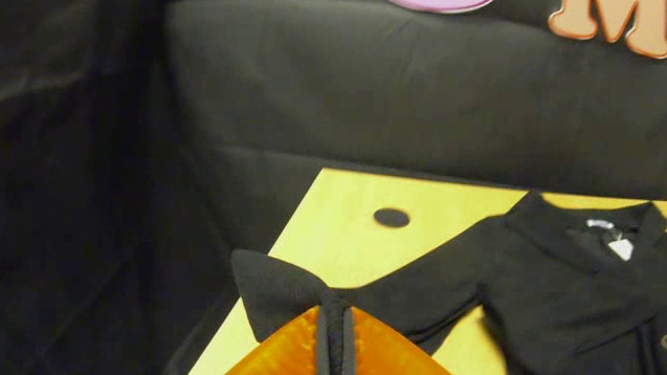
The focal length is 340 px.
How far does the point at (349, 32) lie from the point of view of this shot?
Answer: Its depth is about 0.547 m.
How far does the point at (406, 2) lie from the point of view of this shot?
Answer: Its depth is about 0.498 m.
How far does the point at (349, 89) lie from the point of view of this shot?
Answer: Its depth is about 0.597 m.
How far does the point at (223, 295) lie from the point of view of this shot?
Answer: Its depth is about 0.894 m.
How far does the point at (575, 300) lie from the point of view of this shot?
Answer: Its depth is about 0.265 m.
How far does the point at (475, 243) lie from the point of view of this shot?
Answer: Its depth is about 0.377 m.
